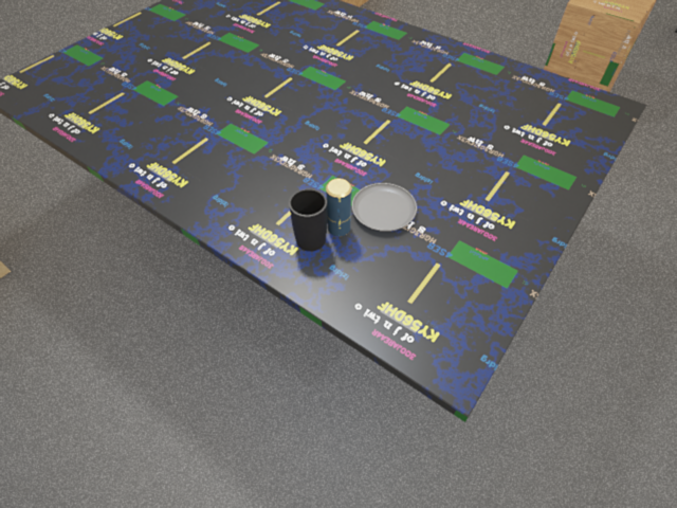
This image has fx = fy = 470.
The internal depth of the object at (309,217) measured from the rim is 11.5 cm.
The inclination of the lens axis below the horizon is 53 deg.
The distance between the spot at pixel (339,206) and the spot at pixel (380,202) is 17.2 cm.
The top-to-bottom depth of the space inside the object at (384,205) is 1.3 cm.
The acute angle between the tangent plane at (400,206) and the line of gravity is 90 deg.
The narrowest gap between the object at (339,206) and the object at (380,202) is 1.7 cm.
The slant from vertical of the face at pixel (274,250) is 90 deg.
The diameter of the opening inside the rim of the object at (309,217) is 7.1 cm.
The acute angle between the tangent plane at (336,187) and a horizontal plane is 1 deg.
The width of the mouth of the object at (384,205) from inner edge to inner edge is 14.5 cm.
